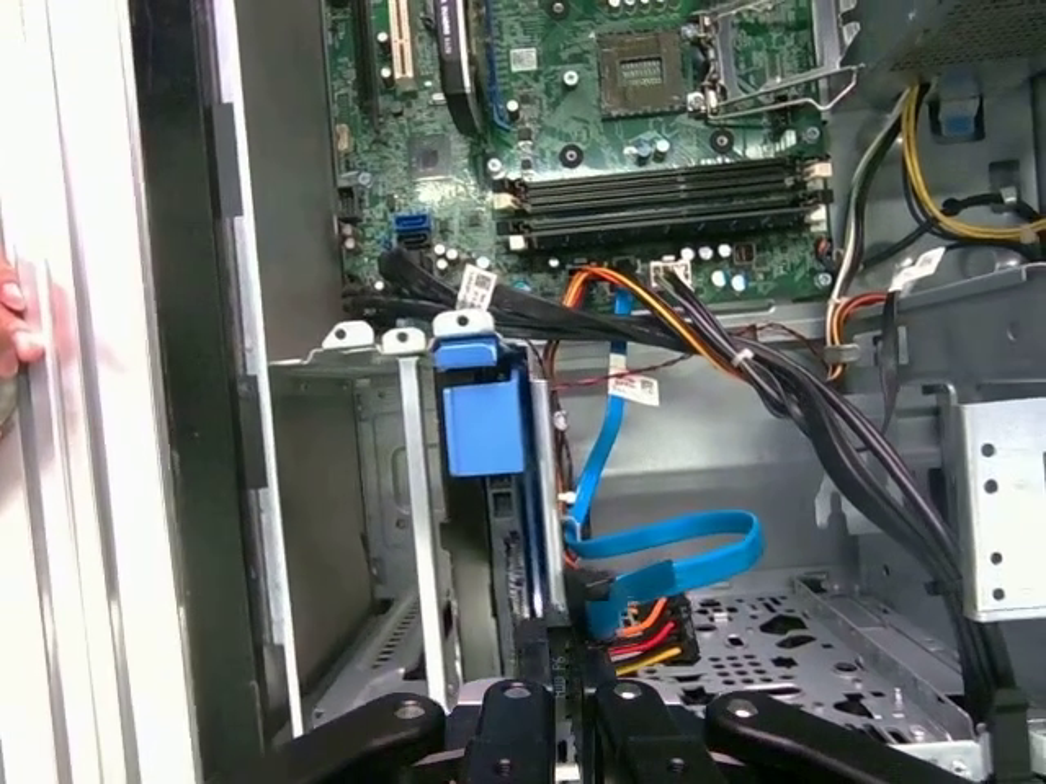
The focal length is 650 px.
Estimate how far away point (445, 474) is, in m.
0.193
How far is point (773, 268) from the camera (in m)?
0.321
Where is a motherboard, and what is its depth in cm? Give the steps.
Position in the image: (525, 139)
Edge pixels: (335, 151), (826, 151)
Apparent size = 826 - 335 = 491 px
Real size ≈ 24.6 cm
Depth = focal length × real size / apparent size = 650 × 24.6 / 491 = 32.6 cm
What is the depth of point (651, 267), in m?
0.302
